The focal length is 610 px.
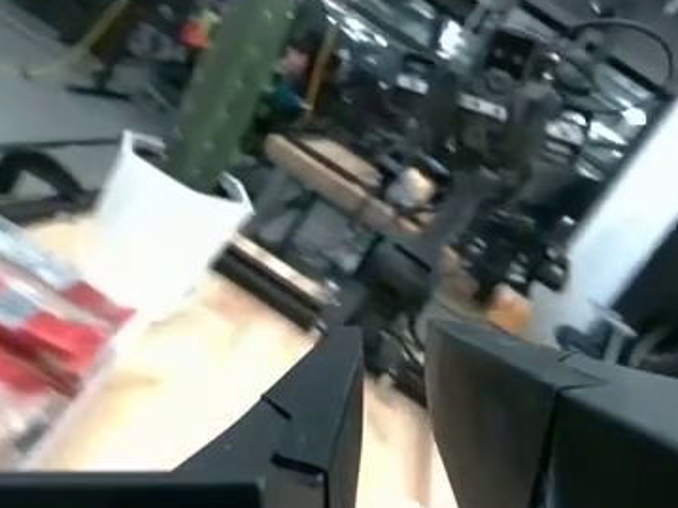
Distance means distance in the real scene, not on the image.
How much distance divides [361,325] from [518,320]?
2920 mm

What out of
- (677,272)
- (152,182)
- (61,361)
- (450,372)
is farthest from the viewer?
(677,272)

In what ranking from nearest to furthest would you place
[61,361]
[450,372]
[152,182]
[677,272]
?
[450,372] < [61,361] < [152,182] < [677,272]

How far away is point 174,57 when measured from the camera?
3.369m

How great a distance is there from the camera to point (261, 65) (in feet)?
1.752

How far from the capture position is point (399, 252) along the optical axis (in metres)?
0.843

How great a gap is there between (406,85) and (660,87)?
1.481 meters

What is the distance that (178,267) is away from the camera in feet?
1.808

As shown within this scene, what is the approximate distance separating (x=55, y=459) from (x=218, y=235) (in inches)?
9.38

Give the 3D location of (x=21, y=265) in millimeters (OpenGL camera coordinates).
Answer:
(-210, -7, -401)

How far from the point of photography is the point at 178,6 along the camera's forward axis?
318.5 centimetres

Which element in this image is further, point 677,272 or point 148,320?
point 677,272

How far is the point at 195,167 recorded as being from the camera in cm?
53.7

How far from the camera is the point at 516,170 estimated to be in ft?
1.960

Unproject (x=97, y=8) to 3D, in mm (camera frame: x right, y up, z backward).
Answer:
(-1369, 1389, -3404)

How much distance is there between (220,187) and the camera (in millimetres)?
599

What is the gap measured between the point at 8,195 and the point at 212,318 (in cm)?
23.6

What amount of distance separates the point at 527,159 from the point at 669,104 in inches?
136.54

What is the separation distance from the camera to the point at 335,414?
0.069 m

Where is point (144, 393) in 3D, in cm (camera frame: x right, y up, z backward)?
(-15.3, -11.0, -48.1)

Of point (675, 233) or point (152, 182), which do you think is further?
point (675, 233)

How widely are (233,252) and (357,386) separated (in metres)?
0.704
